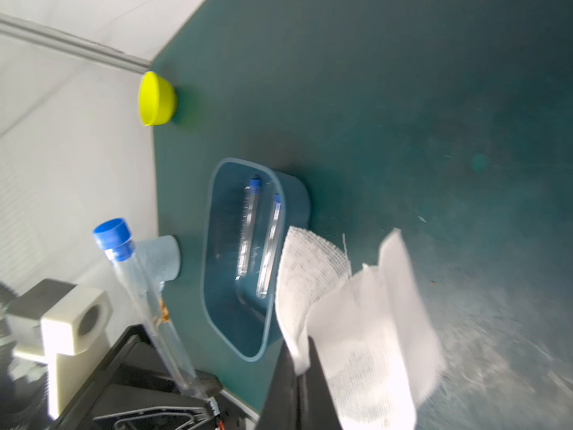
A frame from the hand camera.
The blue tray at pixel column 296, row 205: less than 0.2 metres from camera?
no
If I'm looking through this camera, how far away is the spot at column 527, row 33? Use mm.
I'd say 200 millimetres.
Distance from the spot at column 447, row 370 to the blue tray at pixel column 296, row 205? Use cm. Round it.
They're about 21 centimetres apart.
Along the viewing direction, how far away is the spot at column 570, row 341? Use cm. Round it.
19 centimetres from the camera.
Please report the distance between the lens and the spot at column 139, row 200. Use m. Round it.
Approximately 0.74 metres.
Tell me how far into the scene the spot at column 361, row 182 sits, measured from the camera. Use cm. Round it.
The spot at column 361, row 182 sits about 30 centimetres away.
